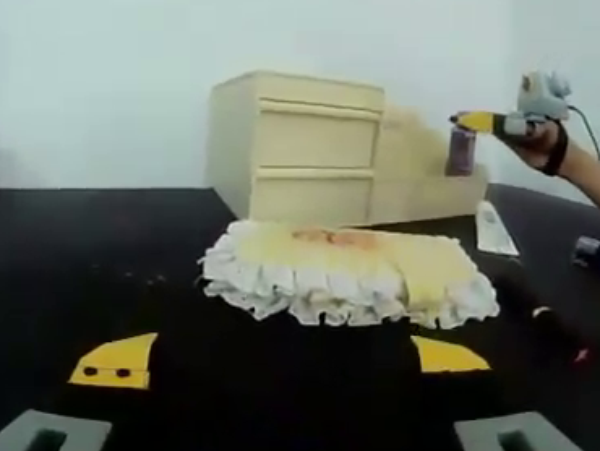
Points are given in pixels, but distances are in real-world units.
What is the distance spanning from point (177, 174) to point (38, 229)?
24.2 cm

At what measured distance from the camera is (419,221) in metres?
0.398

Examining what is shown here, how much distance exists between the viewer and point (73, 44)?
345 millimetres

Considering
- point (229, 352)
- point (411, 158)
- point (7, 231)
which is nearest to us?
point (229, 352)

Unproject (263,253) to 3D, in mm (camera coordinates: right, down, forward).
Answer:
(-22, 18, 211)

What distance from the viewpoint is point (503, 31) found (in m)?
0.650

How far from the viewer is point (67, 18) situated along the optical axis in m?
0.327

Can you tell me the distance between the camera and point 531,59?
64.5cm

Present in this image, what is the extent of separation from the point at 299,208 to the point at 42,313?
0.238 m

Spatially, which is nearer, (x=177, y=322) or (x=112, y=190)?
(x=177, y=322)

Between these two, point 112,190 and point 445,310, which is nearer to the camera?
point 445,310

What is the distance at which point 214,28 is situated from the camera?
0.421 meters

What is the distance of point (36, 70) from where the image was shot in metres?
0.332

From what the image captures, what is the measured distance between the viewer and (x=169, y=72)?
0.417m

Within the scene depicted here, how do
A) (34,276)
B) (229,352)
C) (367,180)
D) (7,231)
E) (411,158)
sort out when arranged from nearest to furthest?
(229,352)
(34,276)
(7,231)
(367,180)
(411,158)

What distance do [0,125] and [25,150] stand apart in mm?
56

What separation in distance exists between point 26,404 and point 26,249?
0.176 meters

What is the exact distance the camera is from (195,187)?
19.06 inches

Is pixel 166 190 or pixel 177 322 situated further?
pixel 166 190

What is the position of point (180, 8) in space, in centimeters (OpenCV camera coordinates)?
(-16.5, -30.2, 39.2)

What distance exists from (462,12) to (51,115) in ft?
2.641

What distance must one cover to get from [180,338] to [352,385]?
83 mm

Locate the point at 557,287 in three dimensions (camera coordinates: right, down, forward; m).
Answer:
(0.212, 0.058, 0.221)
